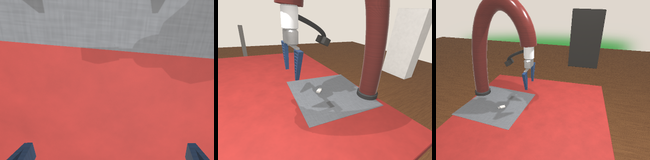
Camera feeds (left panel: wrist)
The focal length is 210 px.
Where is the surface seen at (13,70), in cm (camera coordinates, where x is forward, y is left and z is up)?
(25.9, 10.8, 1.1)

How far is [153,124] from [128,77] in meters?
0.08

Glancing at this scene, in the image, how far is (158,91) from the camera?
256mm

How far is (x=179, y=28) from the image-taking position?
21.7cm

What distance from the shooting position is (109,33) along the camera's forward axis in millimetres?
226

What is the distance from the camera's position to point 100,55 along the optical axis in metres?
0.24

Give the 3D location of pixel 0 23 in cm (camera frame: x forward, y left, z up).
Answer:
(23.2, 11.0, 5.9)

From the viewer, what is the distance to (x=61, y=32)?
0.23 m

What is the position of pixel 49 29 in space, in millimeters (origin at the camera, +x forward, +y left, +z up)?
(230, 60, 54)

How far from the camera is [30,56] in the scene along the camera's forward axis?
0.814 feet

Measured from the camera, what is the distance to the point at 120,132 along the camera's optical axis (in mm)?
291

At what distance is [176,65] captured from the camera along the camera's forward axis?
237 mm

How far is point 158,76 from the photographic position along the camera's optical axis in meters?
0.25

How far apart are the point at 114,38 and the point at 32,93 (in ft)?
0.41
